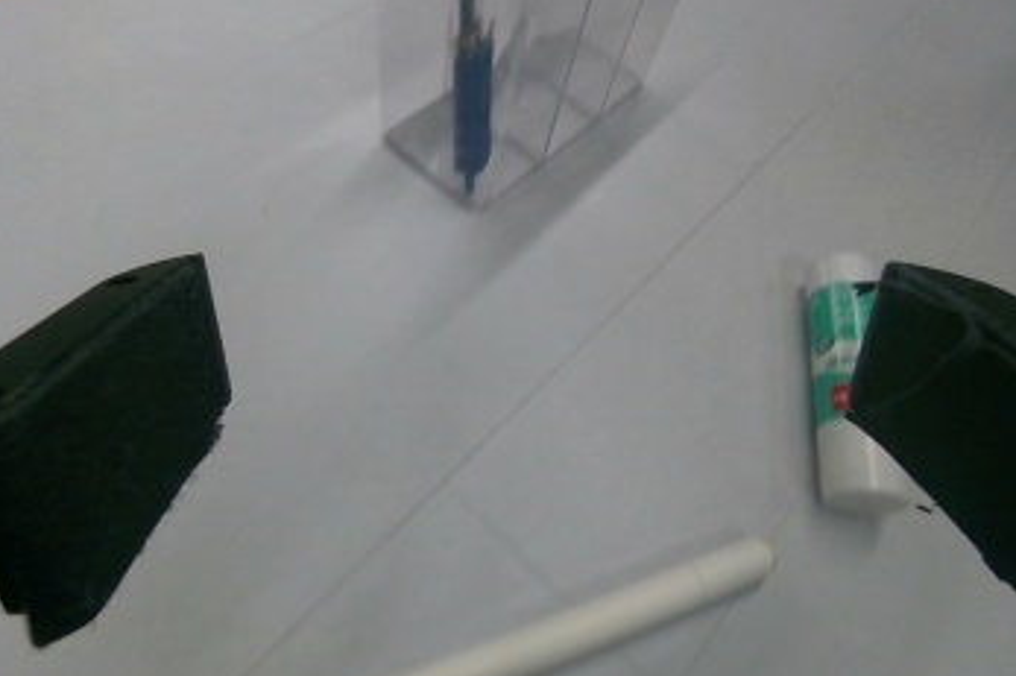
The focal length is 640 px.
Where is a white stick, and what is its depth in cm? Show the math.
Location: (587, 627)
Endpoints: (568, 609), (585, 652)
Size in pixels = √((585 - 568)² + (652 - 609)²) = 46 px
Actual size ≈ 1.3 cm
Distance = focal length · actual size / size in pixels = 640 · 1.3 / 46 = 18.1 cm
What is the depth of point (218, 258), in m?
0.235
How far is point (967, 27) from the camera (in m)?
0.381
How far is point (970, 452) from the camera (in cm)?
7.0
